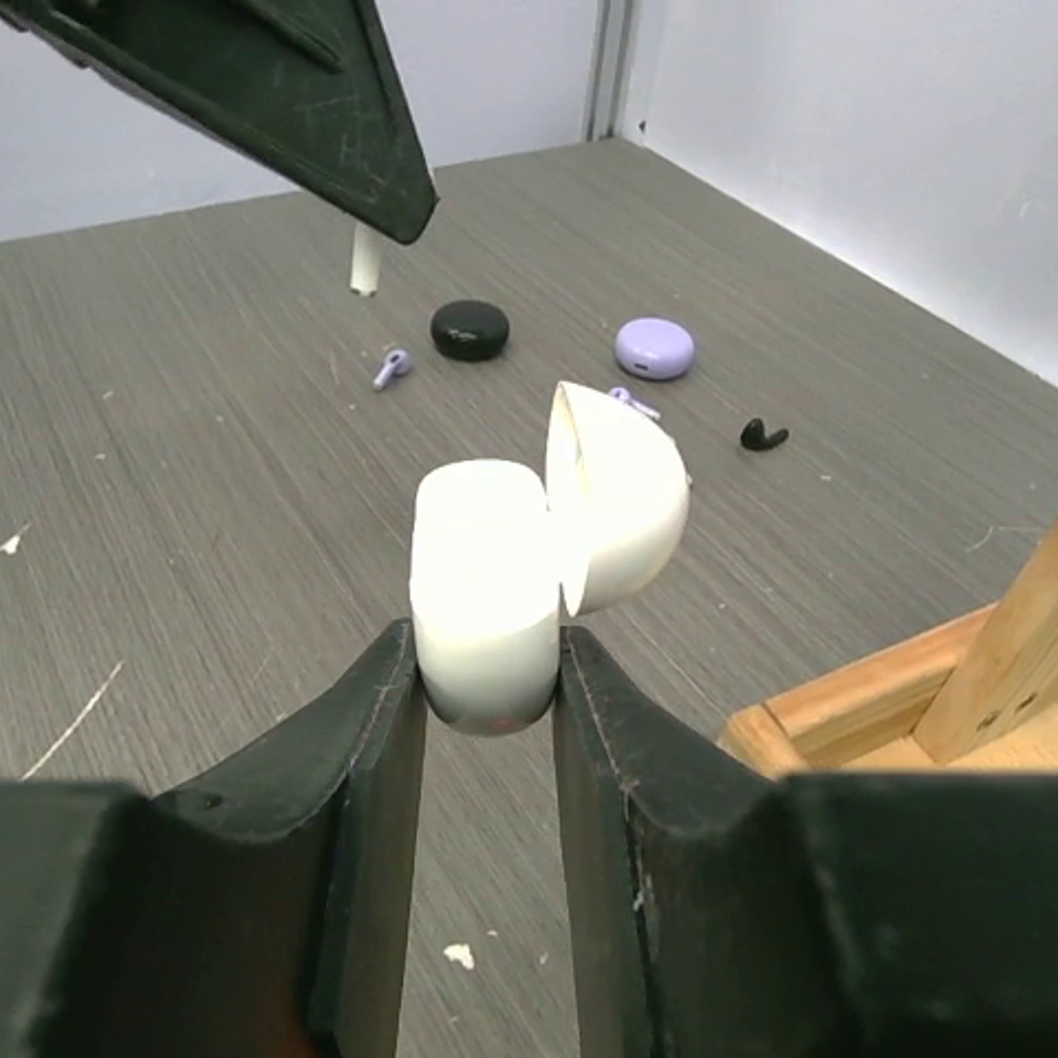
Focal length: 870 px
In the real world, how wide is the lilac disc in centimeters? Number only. 4.6
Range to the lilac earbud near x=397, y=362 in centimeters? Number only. 51.0
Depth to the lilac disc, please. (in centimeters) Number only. 52.2
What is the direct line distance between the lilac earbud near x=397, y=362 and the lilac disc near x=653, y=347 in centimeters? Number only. 15.4
